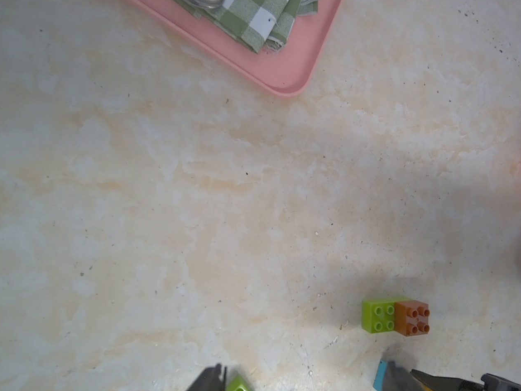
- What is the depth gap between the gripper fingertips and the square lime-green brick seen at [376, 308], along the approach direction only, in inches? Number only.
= 6.6
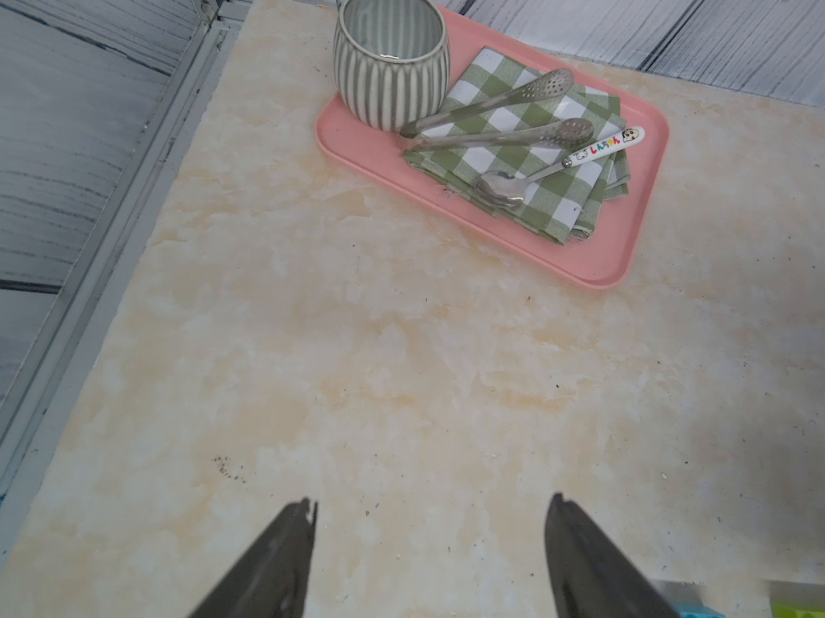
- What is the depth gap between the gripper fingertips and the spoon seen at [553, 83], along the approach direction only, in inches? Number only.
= 13.8
